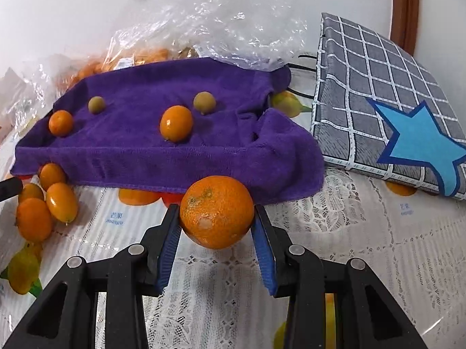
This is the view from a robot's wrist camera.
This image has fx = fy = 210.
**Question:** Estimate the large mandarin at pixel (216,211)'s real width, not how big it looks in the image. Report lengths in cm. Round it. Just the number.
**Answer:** 4

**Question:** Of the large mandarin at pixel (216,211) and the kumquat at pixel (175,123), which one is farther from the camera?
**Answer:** kumquat

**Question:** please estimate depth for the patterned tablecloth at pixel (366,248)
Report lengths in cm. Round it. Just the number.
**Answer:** 11

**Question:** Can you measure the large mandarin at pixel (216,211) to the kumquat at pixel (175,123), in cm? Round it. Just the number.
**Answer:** 12

